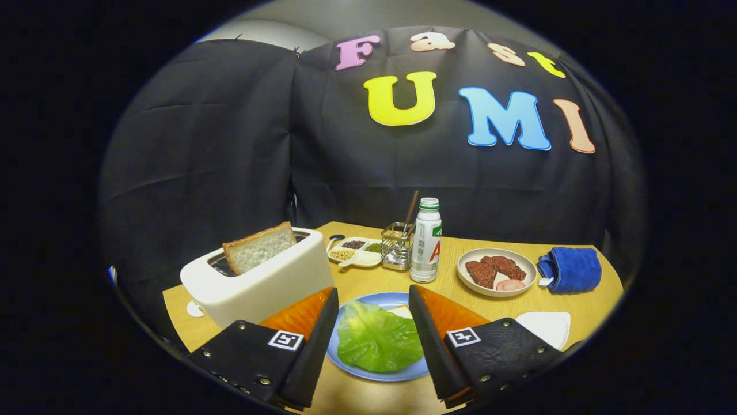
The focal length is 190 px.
How far into the scene is point (233, 245), counting from the camera (cm)? Round it. Reply in plain English.
Answer:
In this image, the depth of point (233, 245) is roughly 17 cm.
So how far away from us is point (401, 121) in this picture (cm)? Round it. Reply in plain English.
Answer:
From the viewpoint of this photo, point (401, 121) is 66 cm away.
Compare the depth of point (443, 85) and point (380, 81). Which is farther? Reply in plain English.
Answer:
Looking at point (443, 85) and point (380, 81), the one further back is point (380, 81).
From point (250, 291), how far is point (254, 102) (cm)? Round it. Reply in plain English.
Answer:
Point (254, 102) lies at a distance from point (250, 291) of about 96 cm.
